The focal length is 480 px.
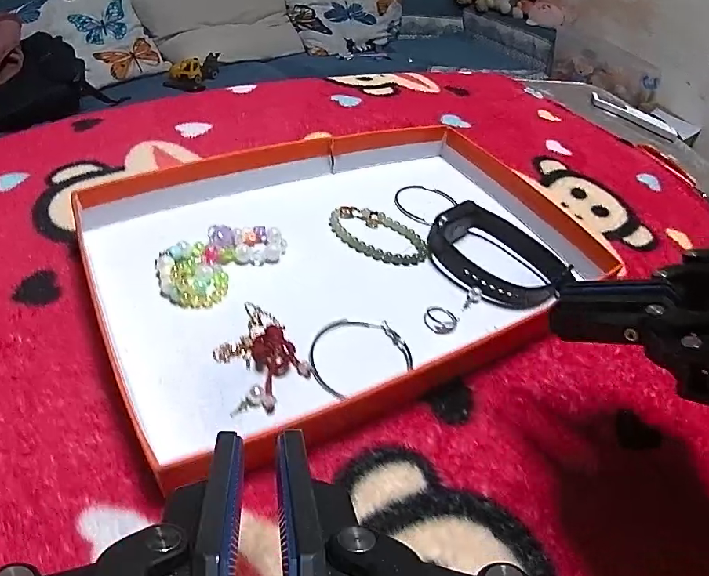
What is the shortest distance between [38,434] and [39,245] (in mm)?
144

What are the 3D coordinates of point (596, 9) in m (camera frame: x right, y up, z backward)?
(1.168, 1.260, -1.740)

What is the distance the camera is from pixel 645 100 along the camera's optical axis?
5.216 ft

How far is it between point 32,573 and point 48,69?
58.38 inches

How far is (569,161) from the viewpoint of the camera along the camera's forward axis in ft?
1.484

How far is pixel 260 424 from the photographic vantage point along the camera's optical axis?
0.640 feet

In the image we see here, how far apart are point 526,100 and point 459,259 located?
1.369 ft

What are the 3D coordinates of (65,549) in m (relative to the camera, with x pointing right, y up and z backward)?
(-0.106, -0.100, -0.139)

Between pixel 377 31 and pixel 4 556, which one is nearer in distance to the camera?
pixel 4 556

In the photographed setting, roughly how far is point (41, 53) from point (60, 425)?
1.437 meters

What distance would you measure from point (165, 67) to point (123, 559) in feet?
5.529

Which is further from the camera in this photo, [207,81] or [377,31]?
[377,31]

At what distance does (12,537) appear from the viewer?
135 millimetres

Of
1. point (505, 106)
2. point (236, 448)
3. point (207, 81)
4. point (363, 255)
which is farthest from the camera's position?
point (207, 81)

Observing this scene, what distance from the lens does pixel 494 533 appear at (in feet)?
0.575

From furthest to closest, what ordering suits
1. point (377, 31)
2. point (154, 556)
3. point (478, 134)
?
point (377, 31)
point (478, 134)
point (154, 556)

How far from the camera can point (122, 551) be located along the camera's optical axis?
0.068m

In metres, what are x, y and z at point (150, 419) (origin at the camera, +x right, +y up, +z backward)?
(-0.086, -0.056, -0.186)

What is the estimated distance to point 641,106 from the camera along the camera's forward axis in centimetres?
159.7

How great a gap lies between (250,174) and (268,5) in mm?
1679

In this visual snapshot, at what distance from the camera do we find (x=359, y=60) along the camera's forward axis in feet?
5.566

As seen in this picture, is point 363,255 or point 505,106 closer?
point 363,255

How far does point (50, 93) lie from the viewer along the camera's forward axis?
105.0 centimetres
